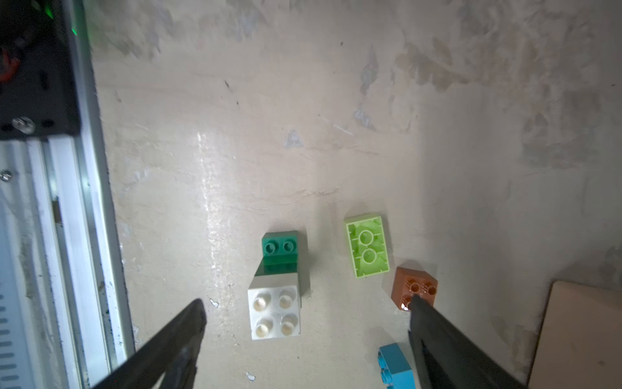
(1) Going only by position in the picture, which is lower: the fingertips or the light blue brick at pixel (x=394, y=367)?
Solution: The light blue brick at pixel (x=394, y=367)
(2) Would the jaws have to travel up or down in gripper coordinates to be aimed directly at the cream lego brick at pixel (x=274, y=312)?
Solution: down
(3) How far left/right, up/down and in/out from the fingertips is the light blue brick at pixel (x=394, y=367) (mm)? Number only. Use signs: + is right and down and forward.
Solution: [78, 134, 50]
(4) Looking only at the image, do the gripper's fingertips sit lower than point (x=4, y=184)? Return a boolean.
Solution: True
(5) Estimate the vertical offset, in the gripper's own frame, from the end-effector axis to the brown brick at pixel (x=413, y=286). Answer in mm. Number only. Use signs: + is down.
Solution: 75
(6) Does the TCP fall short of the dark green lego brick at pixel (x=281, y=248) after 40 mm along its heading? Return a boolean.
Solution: True
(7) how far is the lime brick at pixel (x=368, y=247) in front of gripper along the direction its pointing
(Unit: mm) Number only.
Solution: 95
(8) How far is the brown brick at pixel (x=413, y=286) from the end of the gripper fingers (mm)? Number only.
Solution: 149
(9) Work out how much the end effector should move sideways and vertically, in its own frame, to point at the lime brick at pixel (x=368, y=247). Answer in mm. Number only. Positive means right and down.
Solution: [54, 42]
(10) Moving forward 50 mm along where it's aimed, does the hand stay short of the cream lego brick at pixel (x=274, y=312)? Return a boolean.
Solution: False
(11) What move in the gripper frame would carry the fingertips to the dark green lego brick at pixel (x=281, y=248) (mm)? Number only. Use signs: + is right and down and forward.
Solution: [-25, 41, 91]
